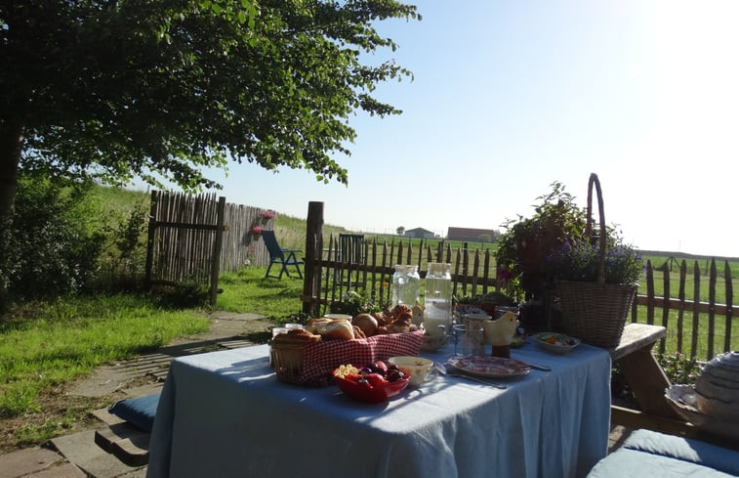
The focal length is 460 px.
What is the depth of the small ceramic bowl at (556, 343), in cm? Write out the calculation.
Edges: (532, 338), (580, 343)
Real size ≈ 20.6 cm
Size in the image = √((580 - 532)² + (343 - 338)²) = 48 px
Distance from the camera = focal length · real size / size in the image = 460 · 20.6 / 48 = 197.4 cm
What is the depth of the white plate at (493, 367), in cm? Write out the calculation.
Edges: (447, 362), (530, 370)
Real size ≈ 29.0 cm
Size in the image = √((530 - 447)² + (370 - 362)²) = 83 px
Distance from the camera = focal length · real size / size in the image = 460 · 29.0 / 83 = 160.7 cm
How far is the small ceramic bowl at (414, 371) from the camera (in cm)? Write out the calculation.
Edges: (389, 362), (433, 362)
Real size ≈ 13.9 cm
Size in the image = 433 - 389 = 44 px
Distance from the camera = focal length · real size / size in the image = 460 · 13.9 / 44 = 145.3 cm
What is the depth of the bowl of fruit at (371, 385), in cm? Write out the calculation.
Edges: (336, 384), (410, 376)
Real size ≈ 20.0 cm
Size in the image = √((410 - 336)² + (384 - 376)²) = 74 px
Distance from the camera = focal length · real size / size in the image = 460 · 20.0 / 74 = 124.3 cm
